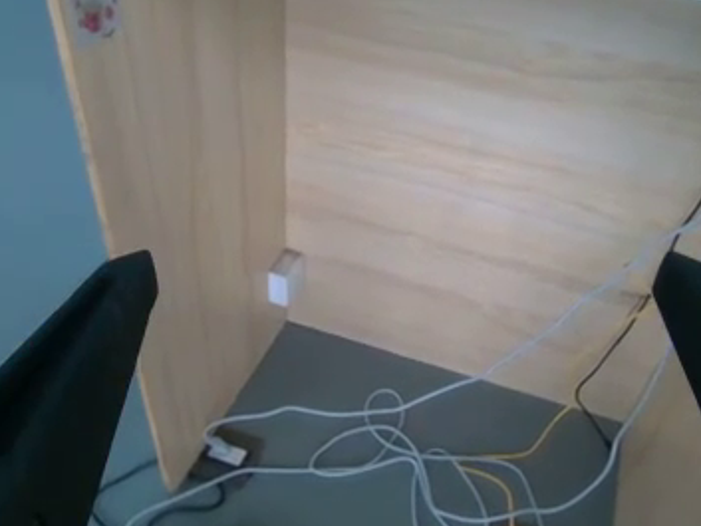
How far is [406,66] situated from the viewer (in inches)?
40.48

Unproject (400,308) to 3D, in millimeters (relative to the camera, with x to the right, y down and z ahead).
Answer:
(103, 93, 1332)

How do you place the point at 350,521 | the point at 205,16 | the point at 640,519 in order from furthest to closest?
the point at 350,521 → the point at 640,519 → the point at 205,16

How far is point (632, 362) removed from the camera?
118.9cm

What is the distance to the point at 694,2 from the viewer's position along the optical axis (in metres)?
0.845

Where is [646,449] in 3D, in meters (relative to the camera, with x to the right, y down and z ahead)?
(0.498, 0.314, 1.080)

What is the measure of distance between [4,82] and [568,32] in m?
1.914

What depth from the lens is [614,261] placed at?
1.096 meters

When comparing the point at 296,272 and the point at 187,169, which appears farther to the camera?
the point at 296,272

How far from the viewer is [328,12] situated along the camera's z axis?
1.021 m

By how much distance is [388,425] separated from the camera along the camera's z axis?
1.272 m

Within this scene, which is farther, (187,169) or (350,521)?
(350,521)

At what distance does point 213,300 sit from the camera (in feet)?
3.560

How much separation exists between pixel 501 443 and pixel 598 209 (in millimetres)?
487

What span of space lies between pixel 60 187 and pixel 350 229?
3.200 feet

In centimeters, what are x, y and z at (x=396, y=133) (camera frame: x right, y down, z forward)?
(7.8, -21.3, 110.2)

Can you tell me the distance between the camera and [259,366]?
1.367 meters

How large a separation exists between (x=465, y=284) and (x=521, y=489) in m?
0.388

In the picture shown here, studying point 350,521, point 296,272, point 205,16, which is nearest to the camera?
point 205,16

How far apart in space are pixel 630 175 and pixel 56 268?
1290mm

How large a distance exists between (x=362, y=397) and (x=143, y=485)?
0.441m

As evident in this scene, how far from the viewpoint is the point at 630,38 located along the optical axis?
896mm

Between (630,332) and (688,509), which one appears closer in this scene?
(688,509)
